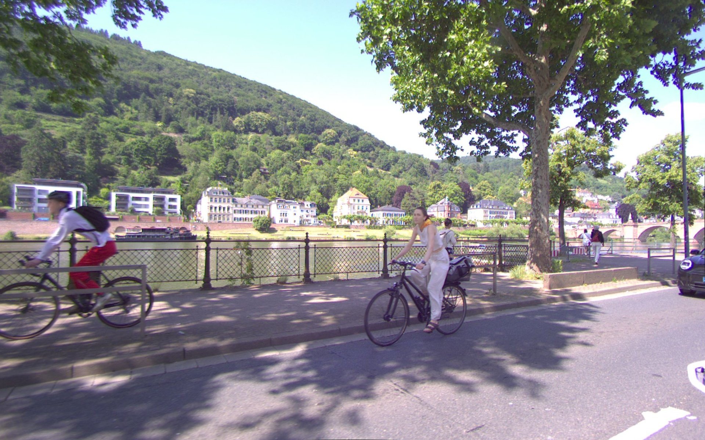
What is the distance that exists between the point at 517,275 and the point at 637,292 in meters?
2.62

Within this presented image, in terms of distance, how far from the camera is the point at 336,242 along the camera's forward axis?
1022cm

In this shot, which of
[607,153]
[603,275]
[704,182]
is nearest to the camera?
[603,275]

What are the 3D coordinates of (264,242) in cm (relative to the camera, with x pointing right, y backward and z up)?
(-231, -924, -50)

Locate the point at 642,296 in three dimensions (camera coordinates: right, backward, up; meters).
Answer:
(6.29, -7.92, -1.55)

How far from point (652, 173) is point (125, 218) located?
32.4 meters

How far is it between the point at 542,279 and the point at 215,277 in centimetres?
788

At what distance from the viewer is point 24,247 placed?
6856 mm

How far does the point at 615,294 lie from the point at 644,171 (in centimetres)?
2411

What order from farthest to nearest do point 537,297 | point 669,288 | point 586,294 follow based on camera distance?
point 669,288
point 586,294
point 537,297

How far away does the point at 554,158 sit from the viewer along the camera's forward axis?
20.3 meters

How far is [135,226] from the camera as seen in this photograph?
16.3ft

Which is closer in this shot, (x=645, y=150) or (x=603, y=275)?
(x=603, y=275)

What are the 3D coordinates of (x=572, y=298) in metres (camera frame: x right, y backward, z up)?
(4.50, -7.47, -1.50)

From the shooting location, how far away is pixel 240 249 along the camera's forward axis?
31.3 ft

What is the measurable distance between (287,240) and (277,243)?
1.00 ft

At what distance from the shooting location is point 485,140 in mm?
16556

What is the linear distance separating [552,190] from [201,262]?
1850 centimetres

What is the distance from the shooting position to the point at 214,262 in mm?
8488

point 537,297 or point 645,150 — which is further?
point 645,150

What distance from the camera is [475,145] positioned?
53.9 feet

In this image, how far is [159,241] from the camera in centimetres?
795
